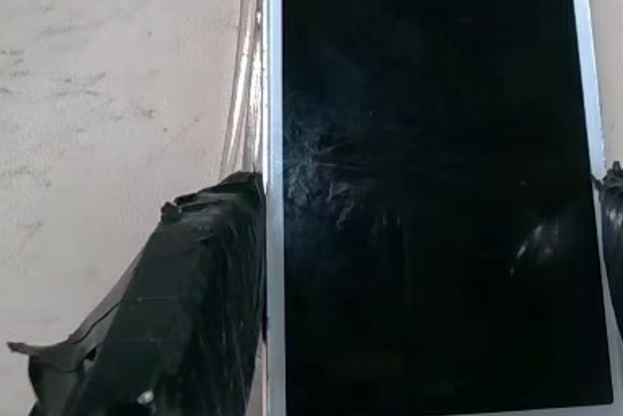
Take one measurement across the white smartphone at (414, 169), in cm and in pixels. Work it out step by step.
Actual size ~ 5.2 cm
Edges: (267, 170), (604, 169)
Apparent size = sqrt((604 - 267)**2 + (170 - 169)**2) = 337 px
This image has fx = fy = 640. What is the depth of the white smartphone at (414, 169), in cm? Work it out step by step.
Depth = focal length * actual size / apparent size = 640 * 5.2 / 337 = 9.9 cm
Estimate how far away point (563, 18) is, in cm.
10.7
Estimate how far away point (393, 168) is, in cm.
9.7
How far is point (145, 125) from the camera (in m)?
0.109
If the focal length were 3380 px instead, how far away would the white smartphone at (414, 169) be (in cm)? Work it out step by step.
Depth = focal length * actual size / apparent size = 3380 * 5.2 / 337 = 52.2 cm
